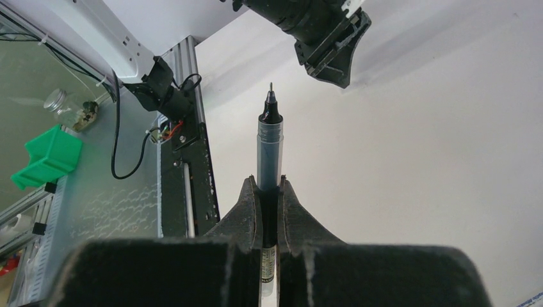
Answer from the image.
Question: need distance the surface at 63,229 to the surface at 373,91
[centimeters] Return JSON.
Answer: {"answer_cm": 75.3}

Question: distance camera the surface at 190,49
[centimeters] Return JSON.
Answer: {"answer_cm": 77.4}

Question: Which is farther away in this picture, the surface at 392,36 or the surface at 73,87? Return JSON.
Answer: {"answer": "surface at 73,87"}

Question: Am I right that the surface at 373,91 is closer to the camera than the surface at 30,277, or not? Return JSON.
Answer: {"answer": true}

